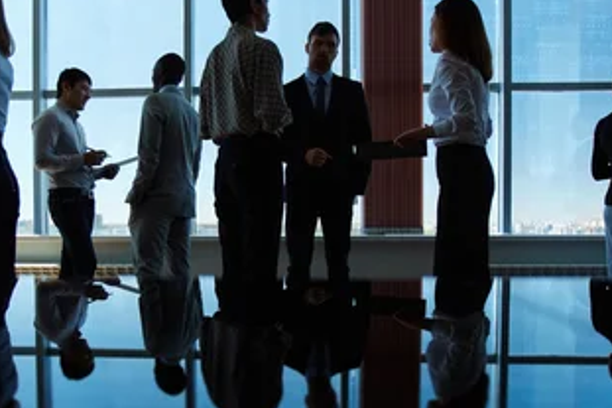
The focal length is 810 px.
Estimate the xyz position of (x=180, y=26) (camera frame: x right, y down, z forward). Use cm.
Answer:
(-166, -231, 1076)

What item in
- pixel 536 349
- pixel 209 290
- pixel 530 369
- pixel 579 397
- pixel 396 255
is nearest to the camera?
pixel 579 397

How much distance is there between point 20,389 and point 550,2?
35.0 ft

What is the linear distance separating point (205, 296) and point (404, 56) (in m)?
8.27

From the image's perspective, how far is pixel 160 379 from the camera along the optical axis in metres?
1.08

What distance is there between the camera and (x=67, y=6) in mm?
10887

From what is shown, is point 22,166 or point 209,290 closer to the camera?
point 209,290

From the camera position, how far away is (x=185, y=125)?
15.1 ft

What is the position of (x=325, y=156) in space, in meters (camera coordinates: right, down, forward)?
(0.10, -0.24, 4.18)

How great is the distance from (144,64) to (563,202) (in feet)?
19.0

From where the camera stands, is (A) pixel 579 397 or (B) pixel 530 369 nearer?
(A) pixel 579 397

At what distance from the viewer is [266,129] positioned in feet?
12.1

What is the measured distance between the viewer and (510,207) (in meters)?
10.7

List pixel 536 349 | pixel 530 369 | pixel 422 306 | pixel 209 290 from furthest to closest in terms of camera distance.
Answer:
pixel 209 290 → pixel 422 306 → pixel 536 349 → pixel 530 369

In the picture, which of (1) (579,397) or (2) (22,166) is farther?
(2) (22,166)

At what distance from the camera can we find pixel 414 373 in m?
1.11

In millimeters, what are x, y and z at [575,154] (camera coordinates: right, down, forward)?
(3500, -628, 10806)

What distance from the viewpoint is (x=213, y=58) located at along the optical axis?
3855 millimetres

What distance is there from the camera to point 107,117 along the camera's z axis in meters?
10.9

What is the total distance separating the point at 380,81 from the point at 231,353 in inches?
367

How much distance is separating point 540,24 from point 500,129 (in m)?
1.40

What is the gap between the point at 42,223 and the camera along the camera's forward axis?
1096 centimetres

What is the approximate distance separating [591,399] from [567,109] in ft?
33.9
